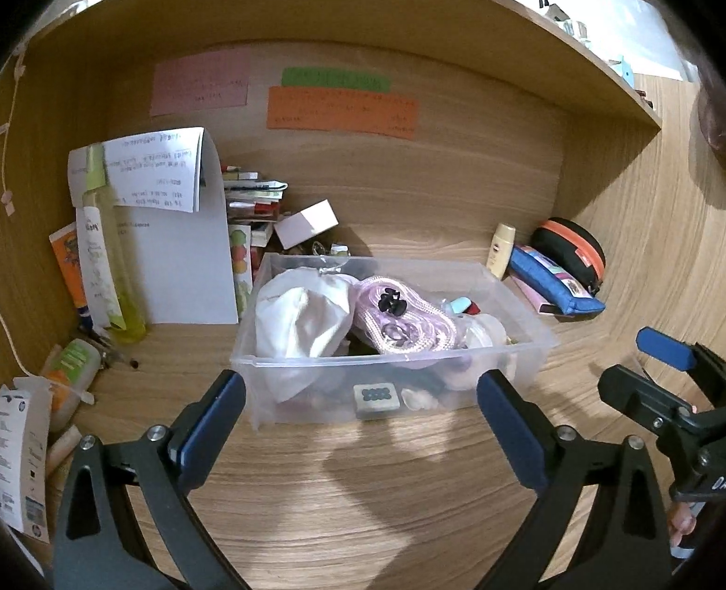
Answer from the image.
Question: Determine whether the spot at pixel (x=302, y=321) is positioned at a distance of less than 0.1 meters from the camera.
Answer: No

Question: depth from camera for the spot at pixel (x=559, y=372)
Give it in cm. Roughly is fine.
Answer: 27

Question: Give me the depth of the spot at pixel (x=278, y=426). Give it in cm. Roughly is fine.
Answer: 20

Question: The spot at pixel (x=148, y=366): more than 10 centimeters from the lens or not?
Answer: Yes

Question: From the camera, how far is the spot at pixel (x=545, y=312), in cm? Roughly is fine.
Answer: 38

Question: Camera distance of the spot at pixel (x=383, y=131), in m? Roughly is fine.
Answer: 0.35

